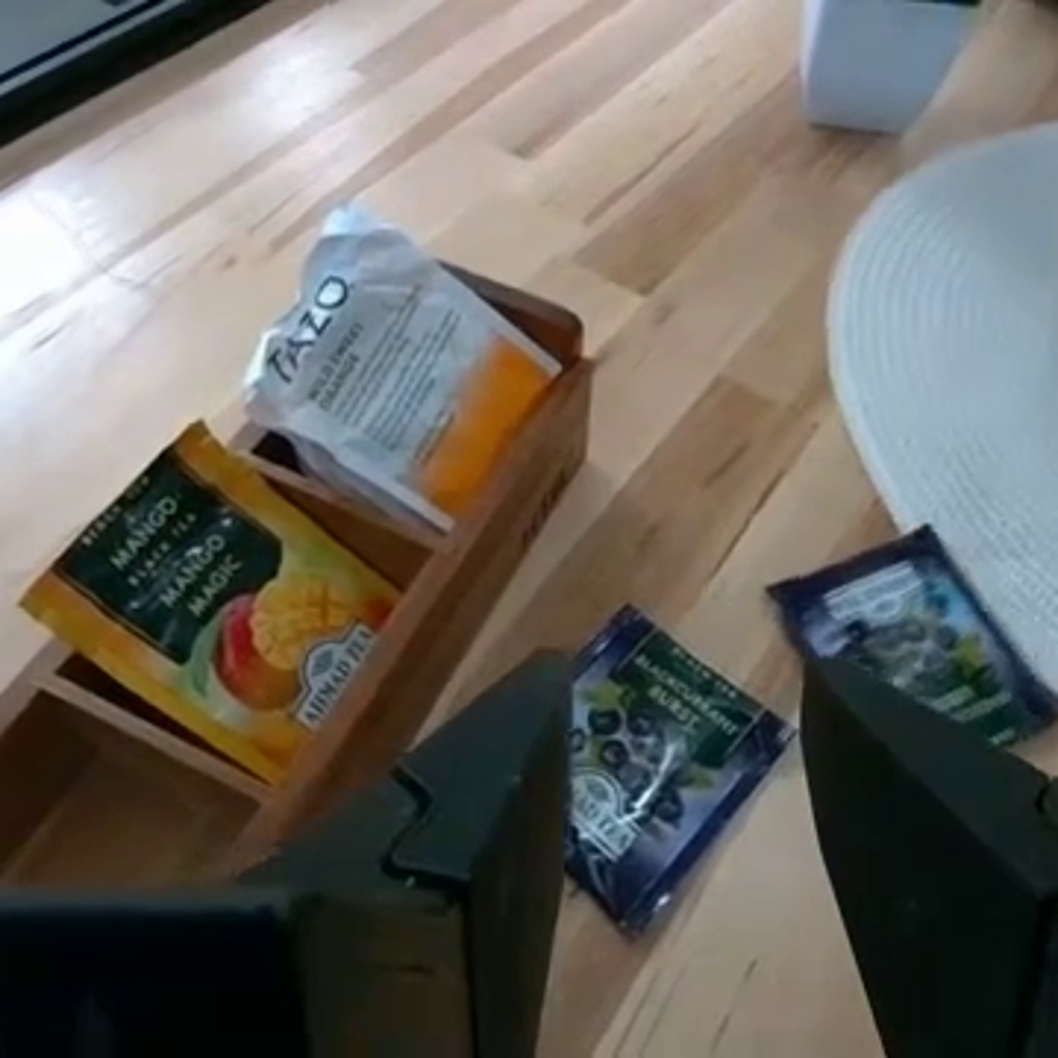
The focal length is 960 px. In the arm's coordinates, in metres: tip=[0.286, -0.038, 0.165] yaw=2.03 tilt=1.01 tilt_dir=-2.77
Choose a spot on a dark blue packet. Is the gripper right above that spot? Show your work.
Dark blue packet: at (680, 739)
Going straight down, the gripper lands at: (571, 1008)
Gap right in the picture: about 0.028 m
Gap up in the picture: about 0.072 m
Picture right, in the arm's axes = (cos(yaw), sin(yaw)) = (cos(2.03), sin(2.03)) = (-0.443, 0.896)
Picture up, in the arm's axes = (-sin(yaw), cos(yaw)) = (-0.896, -0.443)
Move = gap right * picture right + gap up * picture up = 0.028 * (-0.443, 0.896) + 0.072 * (-0.896, -0.443) = (-0.077, -0.007) m
New position = tip + move = (0.286, -0.038) + (-0.077, -0.007) = (0.209, -0.045) m
Length of the move = sqrt((-0.077)^2 + (-0.007)^2) = 0.077 m
Lined up (within 0.02 m)? 0.077 >= 0.02, so no
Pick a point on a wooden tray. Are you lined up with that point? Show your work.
Wooden tray: at (98, 803)
Going straight down, the gripper lands at: (571, 1008)
Gap right in the picture: about -0.130 m
Gap up in the picture: about 0.046 m
Picture right, in the arm's axes = (cos(yaw), sin(yaw)) = (cos(2.03), sin(2.03)) = (-0.443, 0.896)
Picture up, in the arm's axes = (-sin(yaw), cos(yaw)) = (-0.896, -0.443)
Move = gap right * picture right + gap up * picture up = -0.130 * (-0.443, 0.896) + 0.046 * (-0.896, -0.443) = (0.016, -0.137) m
New position = tip + move = (0.286, -0.038) + (0.016, -0.137) = (0.302, -0.175) m
Length of the move = sqrt(0.016^2 + (-0.137)^2) = 0.138 m
Lined up (within 0.02 m)? 0.138 >= 0.02, so no
